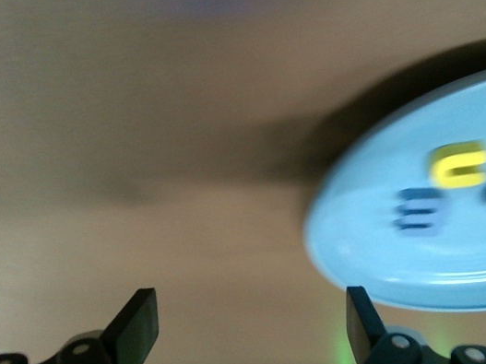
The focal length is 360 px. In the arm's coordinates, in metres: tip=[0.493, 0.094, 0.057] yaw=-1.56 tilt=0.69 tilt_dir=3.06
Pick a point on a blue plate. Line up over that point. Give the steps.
Blue plate: at (458, 266)
Spot straight below the gripper: (263, 195)
Offset right in the image: about 0.127 m
Offset up in the image: about -0.054 m
Image right, in the arm's axes = (cos(yaw), sin(yaw)) = (cos(-1.56), sin(-1.56)) = (0.011, -1.000)
Image up, in the arm's axes = (-sin(yaw), cos(yaw)) = (1.000, 0.011)
Move = offset right * image right + offset up * image up = 0.127 * (0.011, -1.000) + (-0.054) * (1.000, 0.011) = (-0.053, -0.128) m
Goal = tip + move = (0.493, 0.094) + (-0.053, -0.128) = (0.440, -0.034) m
Distance to move = sqrt((-0.053)^2 + (-0.128)^2) = 0.139 m
Lined up before the move (within 0.02 m)? 0.139 >= 0.02, so no
